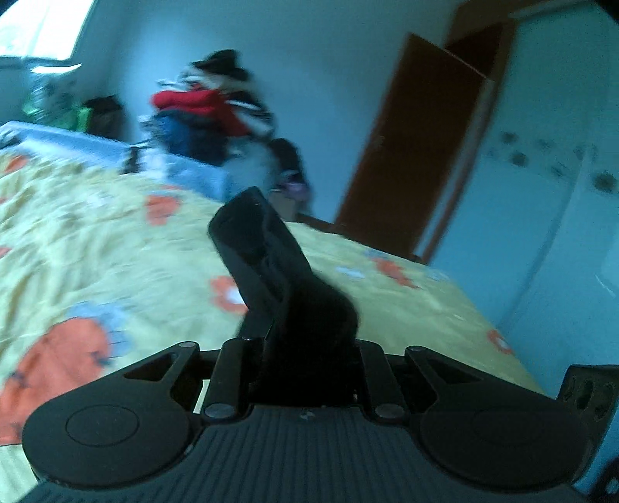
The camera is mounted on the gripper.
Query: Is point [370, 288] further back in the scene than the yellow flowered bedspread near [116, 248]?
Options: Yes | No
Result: Yes
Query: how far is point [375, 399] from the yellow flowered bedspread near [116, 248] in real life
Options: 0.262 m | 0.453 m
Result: 0.453 m
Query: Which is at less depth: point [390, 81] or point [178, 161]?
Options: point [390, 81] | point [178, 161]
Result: point [178, 161]
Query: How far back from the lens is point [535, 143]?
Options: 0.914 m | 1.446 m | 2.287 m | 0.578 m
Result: 0.914 m
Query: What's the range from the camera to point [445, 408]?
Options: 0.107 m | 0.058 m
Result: 0.058 m
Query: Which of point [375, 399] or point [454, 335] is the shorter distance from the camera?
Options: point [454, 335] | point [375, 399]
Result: point [375, 399]
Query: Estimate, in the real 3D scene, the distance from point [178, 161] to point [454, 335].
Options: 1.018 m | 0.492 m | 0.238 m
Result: 1.018 m
